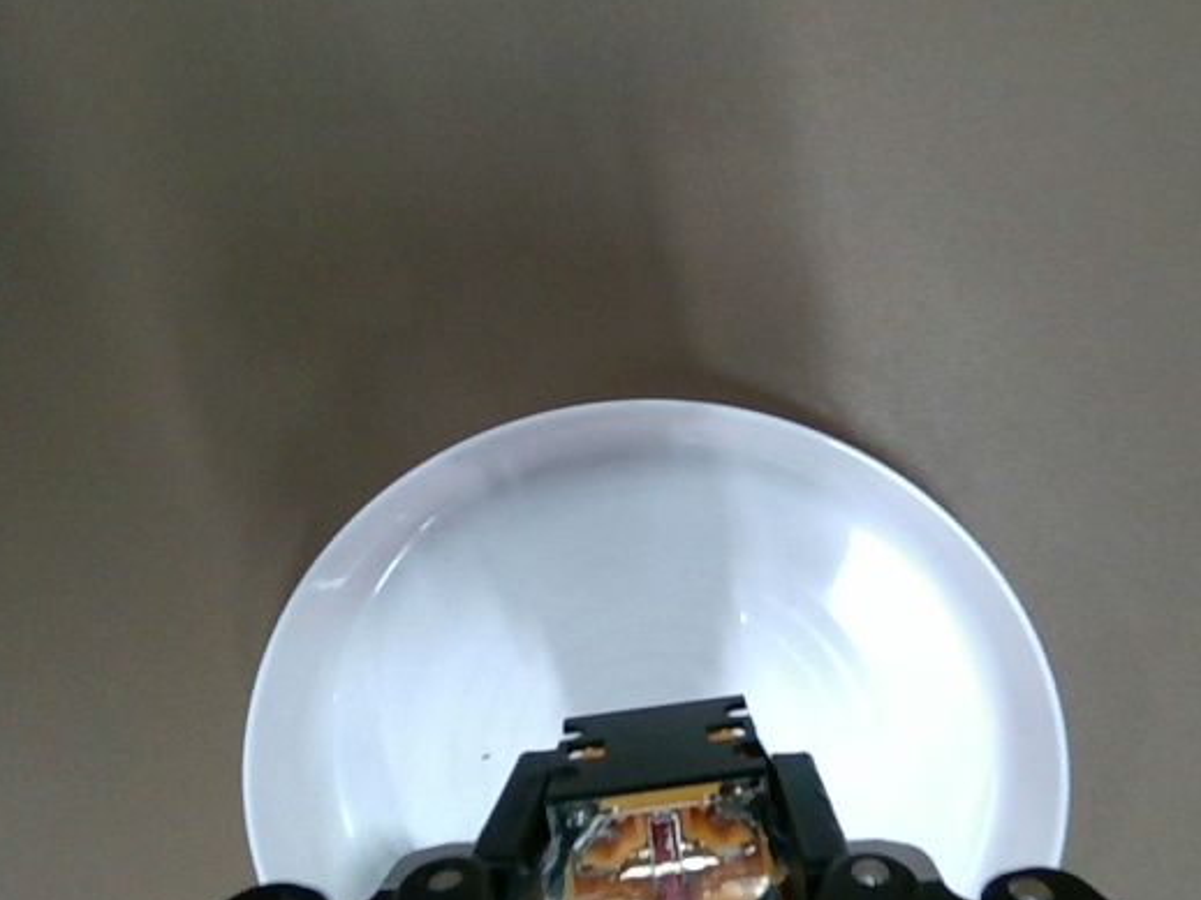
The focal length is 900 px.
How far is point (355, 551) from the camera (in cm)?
19.6
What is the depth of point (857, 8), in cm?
18.9
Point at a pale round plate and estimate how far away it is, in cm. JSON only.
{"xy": [600, 558], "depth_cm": 20.5}
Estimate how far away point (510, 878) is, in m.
0.121
